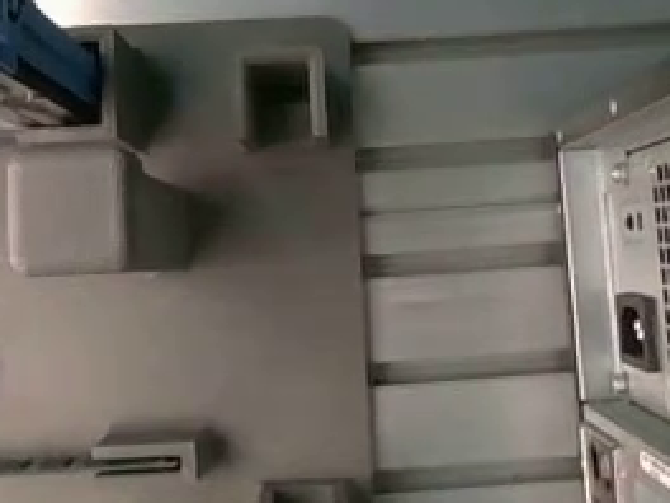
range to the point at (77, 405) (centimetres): 36.8
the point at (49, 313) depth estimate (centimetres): 36.8
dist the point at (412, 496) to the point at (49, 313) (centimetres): 14.8
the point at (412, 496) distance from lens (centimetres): 37.3
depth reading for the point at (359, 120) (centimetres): 37.3
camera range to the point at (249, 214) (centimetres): 36.8
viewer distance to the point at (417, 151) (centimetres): 37.3
